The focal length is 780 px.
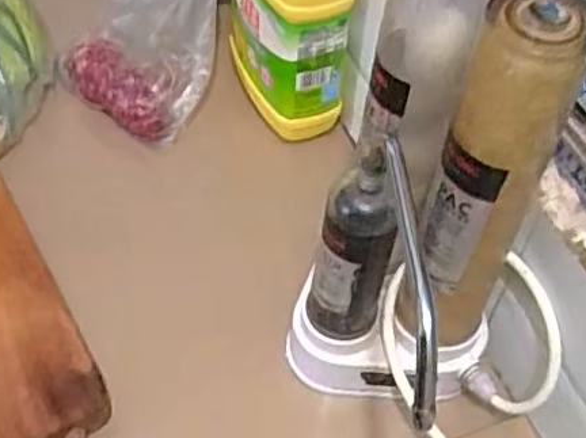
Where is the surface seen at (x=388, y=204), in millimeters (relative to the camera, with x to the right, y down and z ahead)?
(56, -8, 457)

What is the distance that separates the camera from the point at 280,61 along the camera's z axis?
674 millimetres

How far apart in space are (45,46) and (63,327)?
0.294 meters

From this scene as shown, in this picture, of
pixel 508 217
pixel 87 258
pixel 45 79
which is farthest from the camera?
pixel 87 258

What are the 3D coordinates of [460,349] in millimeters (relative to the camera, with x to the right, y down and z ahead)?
(121, 95, 565)

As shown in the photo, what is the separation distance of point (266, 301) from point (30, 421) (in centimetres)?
59.1

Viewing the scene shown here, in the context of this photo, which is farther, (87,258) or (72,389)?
(87,258)

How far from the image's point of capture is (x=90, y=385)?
1.834 feet

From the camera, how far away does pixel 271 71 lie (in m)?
0.693

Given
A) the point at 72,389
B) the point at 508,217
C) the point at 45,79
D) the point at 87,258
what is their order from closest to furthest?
the point at 508,217
the point at 72,389
the point at 45,79
the point at 87,258

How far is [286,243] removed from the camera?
1.040m

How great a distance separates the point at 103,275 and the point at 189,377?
202 mm

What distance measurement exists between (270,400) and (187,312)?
187 millimetres

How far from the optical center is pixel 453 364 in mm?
569

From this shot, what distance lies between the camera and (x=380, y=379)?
57.6 centimetres

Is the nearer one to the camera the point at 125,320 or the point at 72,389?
the point at 72,389

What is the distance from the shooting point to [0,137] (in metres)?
0.712

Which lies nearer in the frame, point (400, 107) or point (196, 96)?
point (400, 107)

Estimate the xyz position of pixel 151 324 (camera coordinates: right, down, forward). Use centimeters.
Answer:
(-21.4, 16.0, 117.9)

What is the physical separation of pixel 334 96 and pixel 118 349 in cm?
65.5

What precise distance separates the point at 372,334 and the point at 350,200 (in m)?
0.135

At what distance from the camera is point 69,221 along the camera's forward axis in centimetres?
109.6

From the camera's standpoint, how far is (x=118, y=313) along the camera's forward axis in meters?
1.179
